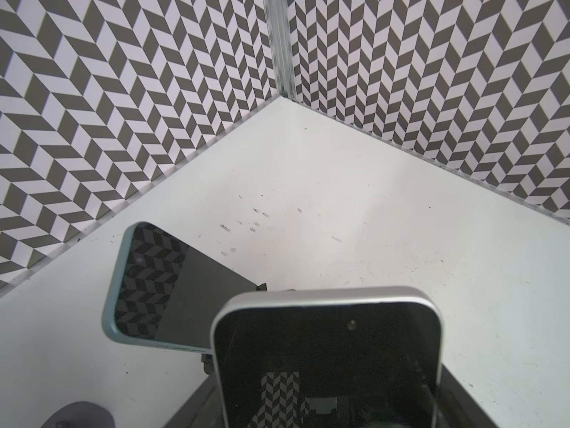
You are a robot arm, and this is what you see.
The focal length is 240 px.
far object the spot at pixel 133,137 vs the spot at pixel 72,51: the spot at pixel 133,137
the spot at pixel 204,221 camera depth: 0.40 meters
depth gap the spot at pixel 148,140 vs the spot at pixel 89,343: 0.13 meters
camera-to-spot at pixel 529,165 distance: 0.35 meters
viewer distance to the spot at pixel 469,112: 0.38 meters
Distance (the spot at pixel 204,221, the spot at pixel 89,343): 0.19 meters
